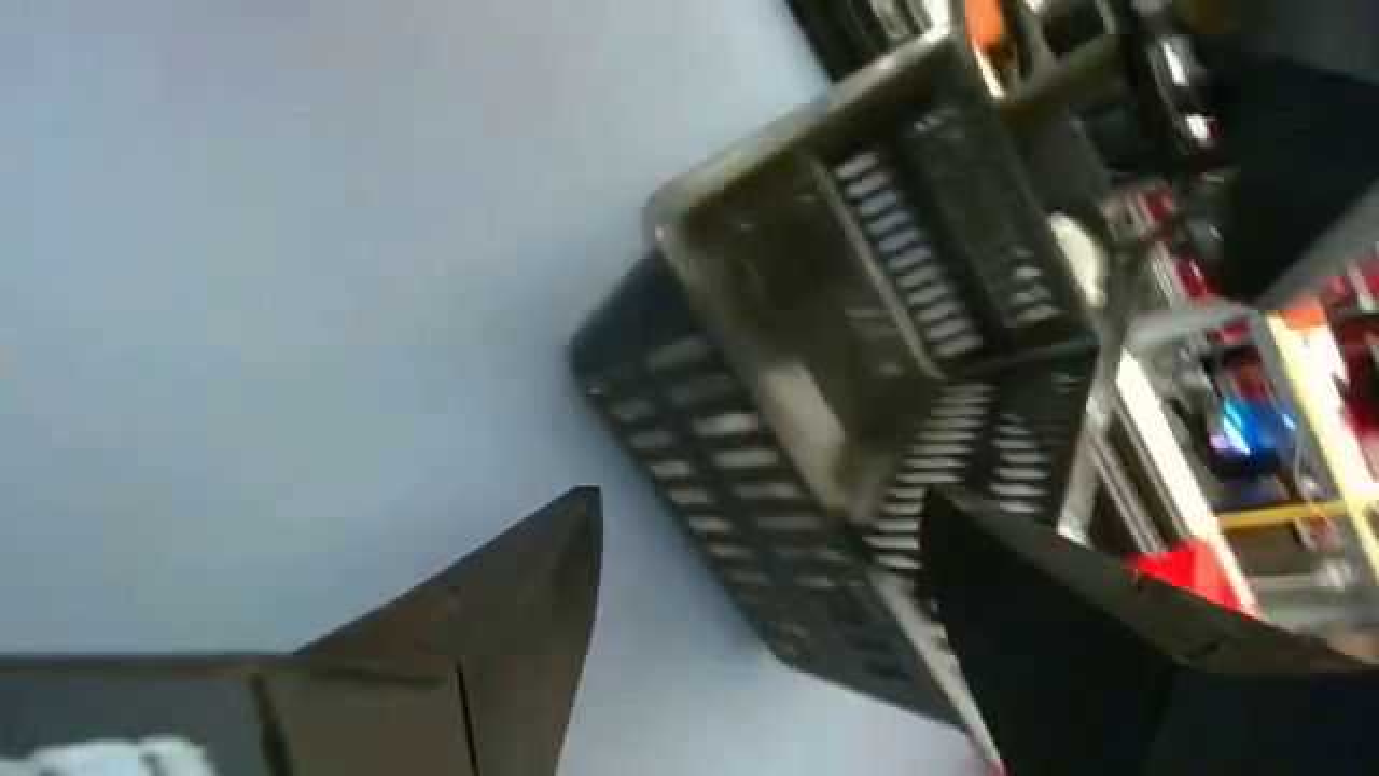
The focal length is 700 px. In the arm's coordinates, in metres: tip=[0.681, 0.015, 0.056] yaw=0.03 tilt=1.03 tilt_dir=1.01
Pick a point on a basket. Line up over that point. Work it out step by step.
Basket: at (865, 324)
Where the gripper would land: (760, 509)
Offset right in the image ≈ 0.075 m
Offset up in the image ≈ 0.074 m
Image right, in the arm's axes = (cos(yaw), sin(yaw)) = (cos(0.03), sin(0.03)) = (1.000, 0.030)
Image up, in the arm's axes = (-sin(yaw), cos(yaw)) = (-0.030, 1.000)
Move = offset right * image right + offset up * image up = 0.075 * (1.000, 0.030) + 0.074 * (-0.030, 1.000) = (0.073, 0.076) m
New position = tip + move = (0.681, 0.015) + (0.073, 0.076) = (0.754, 0.091) m
Length of the move = sqrt(0.073^2 + 0.076^2) = 0.105 m
Lined up already (within 0.02 m)? 0.105 >= 0.02, so no
